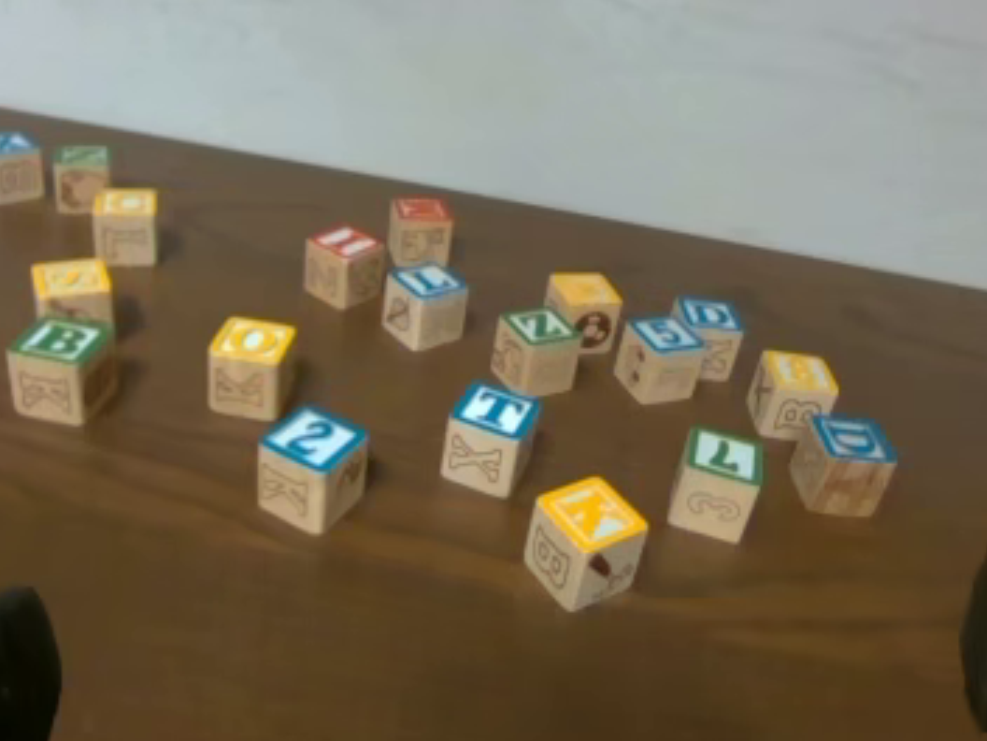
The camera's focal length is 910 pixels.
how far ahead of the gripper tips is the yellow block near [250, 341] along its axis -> 26.9 cm or so.
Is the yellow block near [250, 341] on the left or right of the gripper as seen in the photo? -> Left, no doubt.
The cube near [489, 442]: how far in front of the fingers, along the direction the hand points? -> About 23.0 cm along the axis.
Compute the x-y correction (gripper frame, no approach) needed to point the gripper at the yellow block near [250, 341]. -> It's 10.6 cm left and 8.7 cm down in the gripper's frame.
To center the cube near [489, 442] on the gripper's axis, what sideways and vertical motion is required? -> The alignment correction needed for the cube near [489, 442] in the end effector's frame is 0.6 cm left and 11.1 cm down.
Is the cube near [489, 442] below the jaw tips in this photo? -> No.
